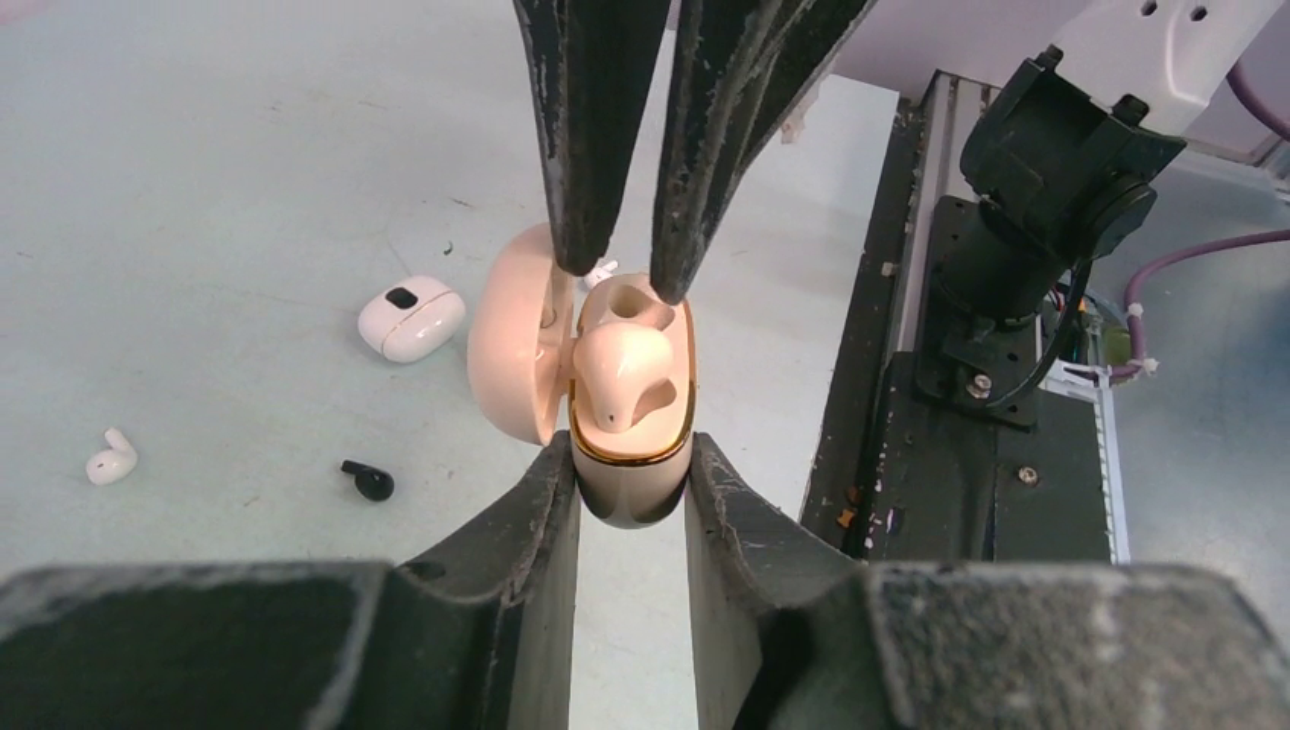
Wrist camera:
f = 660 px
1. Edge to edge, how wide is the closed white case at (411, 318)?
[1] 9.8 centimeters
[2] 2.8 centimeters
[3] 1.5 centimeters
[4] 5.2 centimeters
[4] 5.2 centimeters
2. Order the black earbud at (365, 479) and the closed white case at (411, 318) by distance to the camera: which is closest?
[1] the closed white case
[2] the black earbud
[2] the black earbud
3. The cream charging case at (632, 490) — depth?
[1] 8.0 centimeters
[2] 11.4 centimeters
[2] 11.4 centimeters
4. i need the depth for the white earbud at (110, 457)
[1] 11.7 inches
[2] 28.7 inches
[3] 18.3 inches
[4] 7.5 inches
[1] 11.7 inches
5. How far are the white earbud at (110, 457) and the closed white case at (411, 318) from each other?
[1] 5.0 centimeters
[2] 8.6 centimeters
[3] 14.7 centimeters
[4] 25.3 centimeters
[3] 14.7 centimeters
